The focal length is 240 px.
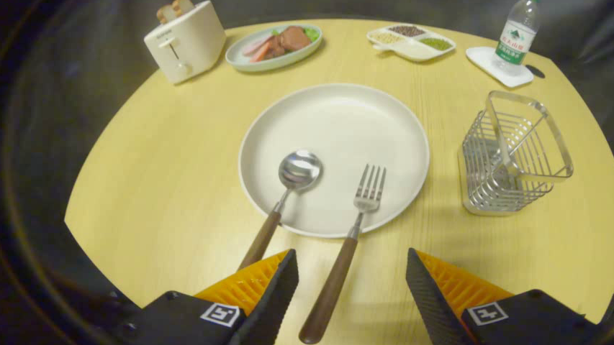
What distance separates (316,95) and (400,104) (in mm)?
116

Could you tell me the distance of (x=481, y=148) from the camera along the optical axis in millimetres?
180

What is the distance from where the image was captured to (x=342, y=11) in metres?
0.563

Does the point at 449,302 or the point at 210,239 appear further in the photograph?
the point at 210,239

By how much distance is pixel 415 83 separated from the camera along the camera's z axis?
31.8 centimetres

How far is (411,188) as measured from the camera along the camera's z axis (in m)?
0.206

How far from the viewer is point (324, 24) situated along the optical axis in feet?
1.643

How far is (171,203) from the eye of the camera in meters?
0.280

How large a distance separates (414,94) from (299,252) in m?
0.291

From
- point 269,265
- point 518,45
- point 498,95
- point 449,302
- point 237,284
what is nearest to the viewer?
point 449,302

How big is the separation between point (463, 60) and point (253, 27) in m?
0.596

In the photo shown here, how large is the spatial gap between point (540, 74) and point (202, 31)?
792 millimetres

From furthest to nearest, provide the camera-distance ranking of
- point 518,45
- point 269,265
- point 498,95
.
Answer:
point 518,45, point 498,95, point 269,265

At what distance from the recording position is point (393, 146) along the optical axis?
0.256m

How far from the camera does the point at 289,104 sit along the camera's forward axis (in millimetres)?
306

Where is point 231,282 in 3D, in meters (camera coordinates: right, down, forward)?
(-0.042, 0.063, 0.105)

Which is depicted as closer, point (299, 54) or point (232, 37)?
point (299, 54)

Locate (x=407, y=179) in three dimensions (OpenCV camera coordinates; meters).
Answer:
(0.099, 0.008, 0.221)

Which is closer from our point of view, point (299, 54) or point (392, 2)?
point (299, 54)

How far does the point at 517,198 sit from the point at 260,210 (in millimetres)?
245

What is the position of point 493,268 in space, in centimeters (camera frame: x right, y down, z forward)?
(18.0, 11.6, 16.3)

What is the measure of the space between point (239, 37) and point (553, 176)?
0.745 meters

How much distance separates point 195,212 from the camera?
0.266 meters
